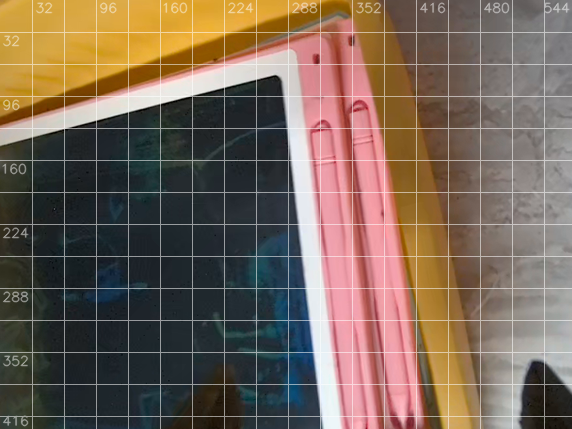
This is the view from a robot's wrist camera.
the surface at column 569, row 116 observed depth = 14.3 cm
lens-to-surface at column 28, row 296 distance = 28.5 cm
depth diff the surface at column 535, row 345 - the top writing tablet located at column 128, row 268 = -7.8 cm
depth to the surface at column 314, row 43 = 16.8 cm
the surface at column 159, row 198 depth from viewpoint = 22.3 cm
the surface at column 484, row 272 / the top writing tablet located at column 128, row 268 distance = 16.8 cm
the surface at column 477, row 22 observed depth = 15.8 cm
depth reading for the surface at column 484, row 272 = 16.9 cm
